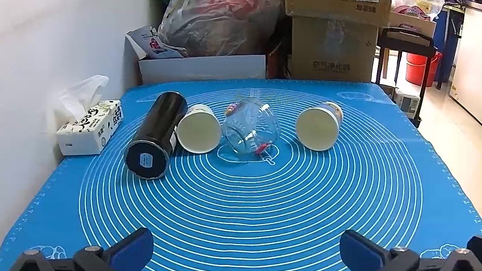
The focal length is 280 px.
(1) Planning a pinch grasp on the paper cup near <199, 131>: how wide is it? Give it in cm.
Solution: about 6.8cm
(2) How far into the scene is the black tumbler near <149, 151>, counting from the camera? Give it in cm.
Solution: about 37.4cm
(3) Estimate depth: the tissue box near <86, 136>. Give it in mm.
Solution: about 435mm
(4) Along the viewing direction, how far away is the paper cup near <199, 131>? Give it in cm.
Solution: about 43.5cm
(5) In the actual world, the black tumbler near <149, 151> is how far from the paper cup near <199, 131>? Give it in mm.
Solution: about 93mm
